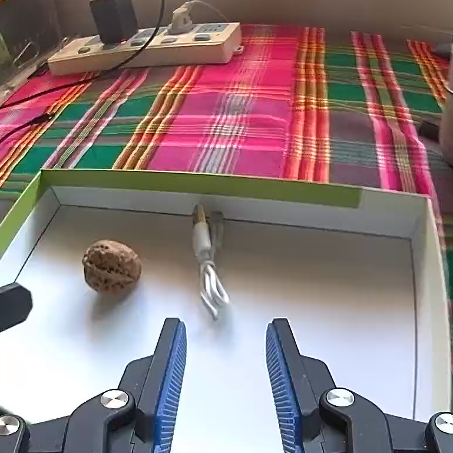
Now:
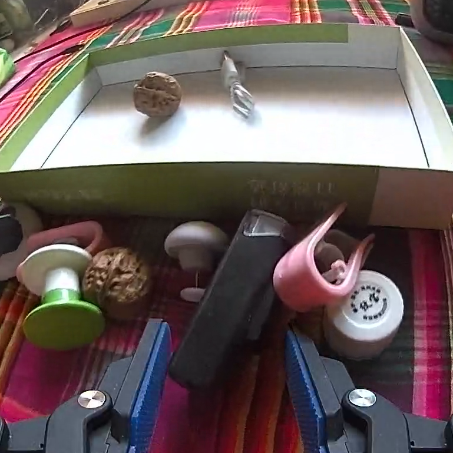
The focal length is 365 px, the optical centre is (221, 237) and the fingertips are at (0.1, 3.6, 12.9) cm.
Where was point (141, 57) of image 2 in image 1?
[103, 186]
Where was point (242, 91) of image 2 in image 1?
[213, 279]
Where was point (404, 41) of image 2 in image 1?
[427, 216]
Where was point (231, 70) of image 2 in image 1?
[203, 242]
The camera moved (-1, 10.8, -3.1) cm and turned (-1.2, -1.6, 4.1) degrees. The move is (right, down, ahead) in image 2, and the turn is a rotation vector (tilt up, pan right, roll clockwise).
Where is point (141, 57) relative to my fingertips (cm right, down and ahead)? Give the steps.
In image 1: (103, 186)
Lens distortion: too large to triangulate
Depth by eye ~ 25.3 cm
Right of the camera ~ -6.2 cm
Down from the camera ~ -13.9 cm
From the fingertips = (right, down, depth) - fingertips = (-6.2, -13.9, 25.3) - (0.1, 3.6, 12.9) = (-6.3, -17.5, 12.4) cm
If I closed now, would that point be between the fingertips? no
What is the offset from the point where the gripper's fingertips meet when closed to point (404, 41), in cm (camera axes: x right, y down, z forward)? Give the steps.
In image 1: (427, 216)
Lens distortion: too large to triangulate
Depth by eye ~ 18.6 cm
Right of the camera ~ 11.7 cm
Down from the camera ~ -12.5 cm
From the fingertips = (right, down, depth) - fingertips = (11.7, -12.5, 18.6) - (0.1, 3.6, 12.9) = (11.6, -16.1, 5.7) cm
If I closed now, would that point be between the fingertips? no
